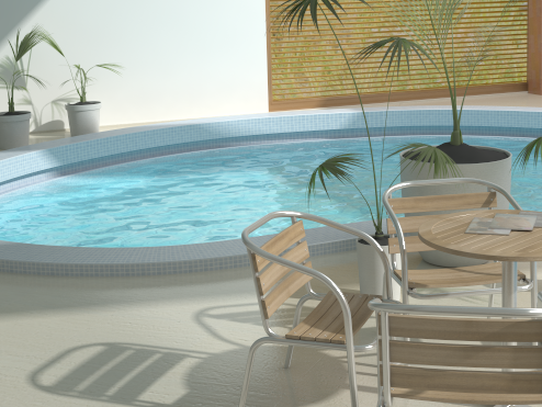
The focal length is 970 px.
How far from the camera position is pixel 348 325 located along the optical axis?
3.59m

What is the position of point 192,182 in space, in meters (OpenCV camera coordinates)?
(-0.78, -0.21, 9.67)

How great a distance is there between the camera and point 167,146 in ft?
36.9

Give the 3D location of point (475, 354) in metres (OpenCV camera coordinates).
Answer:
(0.62, 0.46, 2.99)

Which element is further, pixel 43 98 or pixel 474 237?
pixel 43 98

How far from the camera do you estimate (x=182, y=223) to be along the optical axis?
8.07 m

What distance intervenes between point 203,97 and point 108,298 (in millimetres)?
6994

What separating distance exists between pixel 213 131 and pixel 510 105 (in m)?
4.01

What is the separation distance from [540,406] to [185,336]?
1.74m

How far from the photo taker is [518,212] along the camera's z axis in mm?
4020

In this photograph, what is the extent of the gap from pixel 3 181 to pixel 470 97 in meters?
6.84

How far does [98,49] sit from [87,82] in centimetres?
102

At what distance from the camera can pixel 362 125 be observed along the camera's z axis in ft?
39.2

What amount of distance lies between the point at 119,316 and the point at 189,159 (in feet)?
19.4

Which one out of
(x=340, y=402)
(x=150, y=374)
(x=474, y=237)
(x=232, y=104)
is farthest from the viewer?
(x=232, y=104)

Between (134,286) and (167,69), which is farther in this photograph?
(167,69)

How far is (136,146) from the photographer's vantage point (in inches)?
427

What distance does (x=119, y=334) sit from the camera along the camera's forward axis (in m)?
4.87

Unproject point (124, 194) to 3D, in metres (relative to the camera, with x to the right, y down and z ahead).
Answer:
(-1.38, -0.09, 9.23)

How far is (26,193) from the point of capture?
941cm

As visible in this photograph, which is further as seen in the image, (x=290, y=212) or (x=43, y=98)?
(x=43, y=98)

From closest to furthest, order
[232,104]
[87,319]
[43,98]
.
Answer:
1. [87,319]
2. [43,98]
3. [232,104]

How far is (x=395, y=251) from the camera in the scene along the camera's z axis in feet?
14.9
